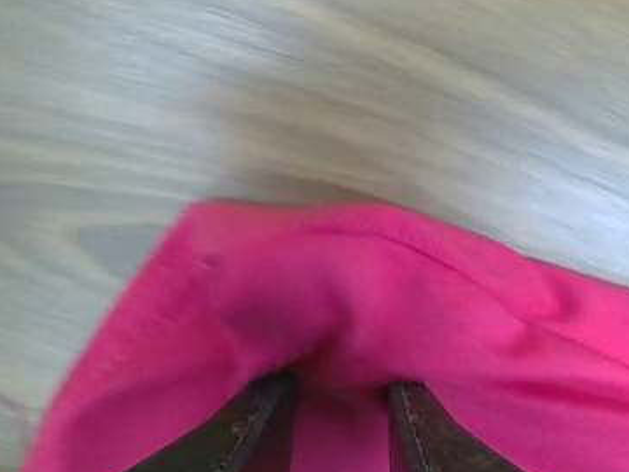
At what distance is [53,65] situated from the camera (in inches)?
5.59

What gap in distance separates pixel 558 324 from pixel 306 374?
5.7 cm

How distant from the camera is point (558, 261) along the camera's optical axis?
5.84 inches

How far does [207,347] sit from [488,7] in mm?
91

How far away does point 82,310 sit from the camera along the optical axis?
0.149 metres

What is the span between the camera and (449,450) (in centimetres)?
9.2

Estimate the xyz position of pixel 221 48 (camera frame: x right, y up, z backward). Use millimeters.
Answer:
(-18, 37, -142)

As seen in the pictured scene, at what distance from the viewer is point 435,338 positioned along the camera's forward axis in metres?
0.146

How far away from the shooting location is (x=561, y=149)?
14.5 cm

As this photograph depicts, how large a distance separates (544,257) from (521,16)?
50 millimetres

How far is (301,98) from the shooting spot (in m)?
0.143

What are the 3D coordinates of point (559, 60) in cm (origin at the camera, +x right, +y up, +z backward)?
(5.1, 3.6, -14.2)

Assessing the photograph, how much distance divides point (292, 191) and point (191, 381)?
0.047 metres

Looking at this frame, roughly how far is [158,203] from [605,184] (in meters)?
0.096

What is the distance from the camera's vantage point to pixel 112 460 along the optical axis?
0.494ft

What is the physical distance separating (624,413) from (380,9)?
0.103 metres

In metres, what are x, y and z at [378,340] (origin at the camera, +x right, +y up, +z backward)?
(0.014, -0.022, -0.145)

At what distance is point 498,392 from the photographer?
149mm
